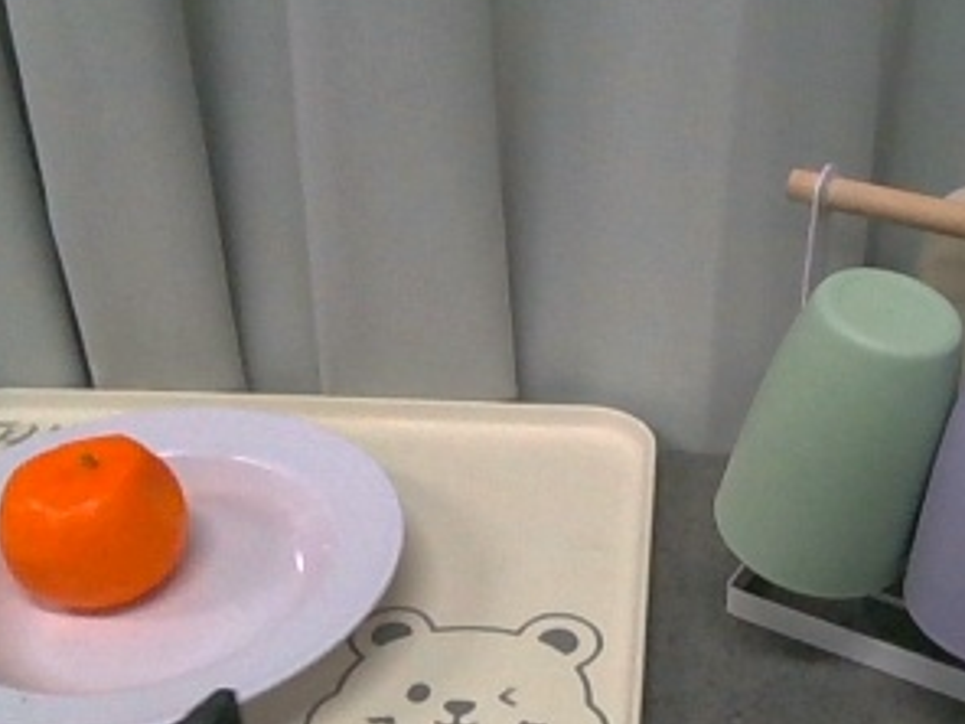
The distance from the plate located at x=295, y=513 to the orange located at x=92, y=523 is 9.7 centimetres.
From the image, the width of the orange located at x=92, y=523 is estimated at 7.3 centimetres.
